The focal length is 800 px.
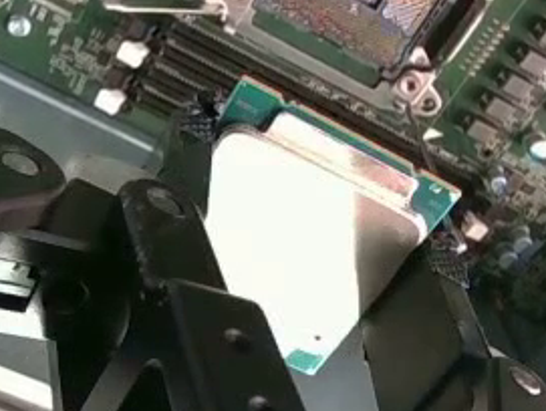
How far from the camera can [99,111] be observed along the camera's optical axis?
30.9 centimetres

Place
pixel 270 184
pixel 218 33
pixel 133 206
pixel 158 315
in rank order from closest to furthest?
pixel 158 315 → pixel 133 206 → pixel 270 184 → pixel 218 33

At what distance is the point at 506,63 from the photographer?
0.295m

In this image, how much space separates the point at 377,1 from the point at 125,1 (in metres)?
0.088

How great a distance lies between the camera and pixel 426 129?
1.019ft

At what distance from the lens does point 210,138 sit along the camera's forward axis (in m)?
0.146

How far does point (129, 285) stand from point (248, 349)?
23 millimetres

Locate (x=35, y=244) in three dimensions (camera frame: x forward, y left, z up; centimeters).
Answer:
(10.4, 3.1, -0.5)

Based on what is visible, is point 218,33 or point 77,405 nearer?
point 77,405

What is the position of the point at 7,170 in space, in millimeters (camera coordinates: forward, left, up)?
(102, 34, 5)

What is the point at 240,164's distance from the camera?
0.145 metres

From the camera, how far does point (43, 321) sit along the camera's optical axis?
110mm

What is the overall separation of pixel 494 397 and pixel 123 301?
5.5 centimetres

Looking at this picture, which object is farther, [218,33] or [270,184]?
[218,33]

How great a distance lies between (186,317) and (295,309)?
0.065 meters

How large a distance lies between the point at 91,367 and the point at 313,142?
0.219ft

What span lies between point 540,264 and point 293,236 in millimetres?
226

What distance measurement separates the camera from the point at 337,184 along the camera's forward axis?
148 mm

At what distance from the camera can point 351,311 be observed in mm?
151

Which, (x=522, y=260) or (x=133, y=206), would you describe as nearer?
(x=133, y=206)

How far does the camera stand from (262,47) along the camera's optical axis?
29.3 centimetres

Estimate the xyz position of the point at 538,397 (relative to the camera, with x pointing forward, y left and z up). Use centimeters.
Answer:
(11.8, -3.9, -2.9)

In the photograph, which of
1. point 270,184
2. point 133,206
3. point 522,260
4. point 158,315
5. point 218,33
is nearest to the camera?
point 158,315
